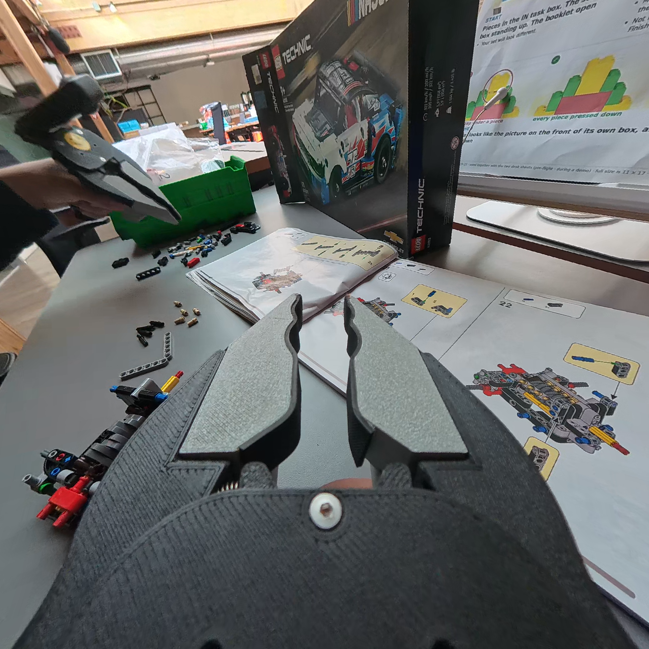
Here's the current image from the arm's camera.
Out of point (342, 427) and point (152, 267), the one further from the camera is point (152, 267).
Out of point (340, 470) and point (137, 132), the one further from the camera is point (137, 132).
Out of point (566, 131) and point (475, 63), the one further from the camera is point (475, 63).
